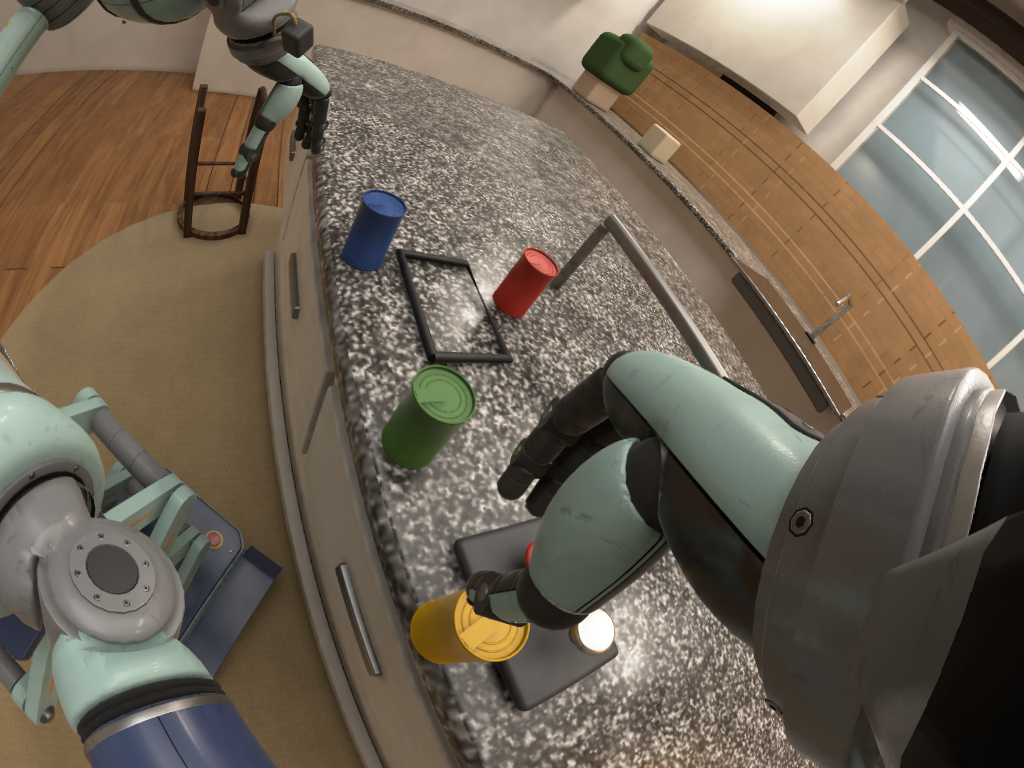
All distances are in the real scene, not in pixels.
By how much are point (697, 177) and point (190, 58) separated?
13.637 feet

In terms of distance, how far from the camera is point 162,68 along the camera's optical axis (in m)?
1.856

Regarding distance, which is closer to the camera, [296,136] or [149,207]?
[296,136]

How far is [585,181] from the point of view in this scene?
4.284 ft

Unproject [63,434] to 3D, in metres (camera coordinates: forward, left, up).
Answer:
(0.163, 0.286, -0.032)

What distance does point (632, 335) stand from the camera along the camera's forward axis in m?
0.798

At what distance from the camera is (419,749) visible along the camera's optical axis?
1.157 ft

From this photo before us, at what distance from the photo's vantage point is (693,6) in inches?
99.01

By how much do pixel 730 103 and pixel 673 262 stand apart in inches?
98.12

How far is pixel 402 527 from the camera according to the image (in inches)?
13.87

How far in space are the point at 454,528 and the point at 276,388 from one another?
1.109 m

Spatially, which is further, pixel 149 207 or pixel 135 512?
pixel 149 207

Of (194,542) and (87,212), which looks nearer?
(194,542)

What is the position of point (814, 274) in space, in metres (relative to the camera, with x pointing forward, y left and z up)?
(2.241, -1.977, 0.716)

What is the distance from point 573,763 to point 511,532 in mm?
242

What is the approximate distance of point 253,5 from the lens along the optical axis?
0.605ft

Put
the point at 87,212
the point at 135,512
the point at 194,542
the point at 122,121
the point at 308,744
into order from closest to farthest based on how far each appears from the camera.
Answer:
the point at 135,512
the point at 194,542
the point at 308,744
the point at 87,212
the point at 122,121

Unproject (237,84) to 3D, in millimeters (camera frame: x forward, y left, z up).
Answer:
(2088, 1979, 2159)

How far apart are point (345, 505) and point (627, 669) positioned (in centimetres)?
36.5

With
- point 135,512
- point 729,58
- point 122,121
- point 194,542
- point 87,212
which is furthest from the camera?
point 729,58

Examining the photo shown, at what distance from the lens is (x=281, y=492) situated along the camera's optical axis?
108.9cm

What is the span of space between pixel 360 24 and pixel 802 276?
11.506 ft

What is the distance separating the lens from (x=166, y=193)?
4.660ft
